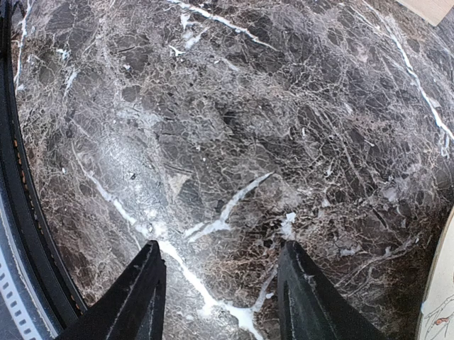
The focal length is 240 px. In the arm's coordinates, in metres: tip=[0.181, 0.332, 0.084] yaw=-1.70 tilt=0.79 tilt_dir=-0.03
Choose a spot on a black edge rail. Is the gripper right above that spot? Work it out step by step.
Black edge rail: at (41, 258)
Spot straight below the gripper: (235, 237)
Gap right in the image ≈ -0.175 m
Gap up in the image ≈ -0.033 m
Image right, in the arm's axes = (cos(yaw), sin(yaw)) = (cos(-1.70), sin(-1.70)) = (-0.129, -0.992)
Image up, in the arm's axes = (-sin(yaw), cos(yaw)) = (0.992, -0.129)
Move = gap right × image right + gap up × image up = -0.175 × (-0.129, -0.992) + (-0.033) × (0.992, -0.129) = (-0.010, 0.178) m
New position = tip + move = (0.181, 0.332) + (-0.010, 0.178) = (0.171, 0.510) m
Length of the move = √((-0.010)² + 0.178²) = 0.178 m
Lined up (within 0.02 m)? 0.178 ≥ 0.02, so no
